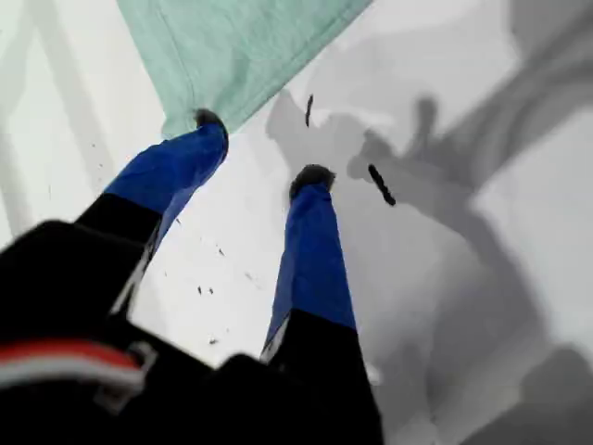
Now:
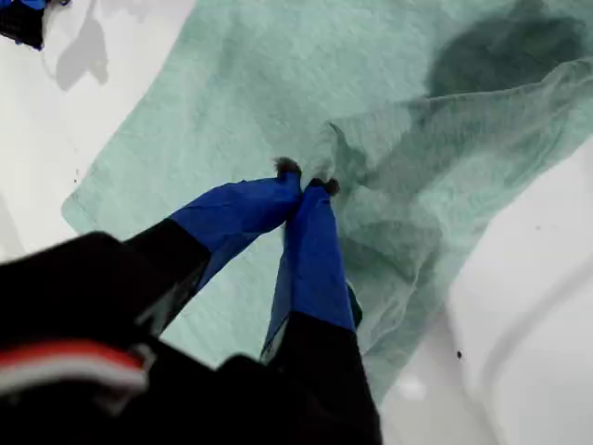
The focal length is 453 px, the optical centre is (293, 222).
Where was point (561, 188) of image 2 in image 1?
out of view
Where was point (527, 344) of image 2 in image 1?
out of view
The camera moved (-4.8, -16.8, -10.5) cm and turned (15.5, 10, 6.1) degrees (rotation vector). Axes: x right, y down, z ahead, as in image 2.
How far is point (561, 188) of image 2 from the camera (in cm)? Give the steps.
Same point in image 1: out of view, so can't triangulate
Estimated depth ≈ 20.1 cm
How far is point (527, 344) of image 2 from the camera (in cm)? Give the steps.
Same point in image 1: out of view, so can't triangulate
Estimated depth ≈ 21.6 cm
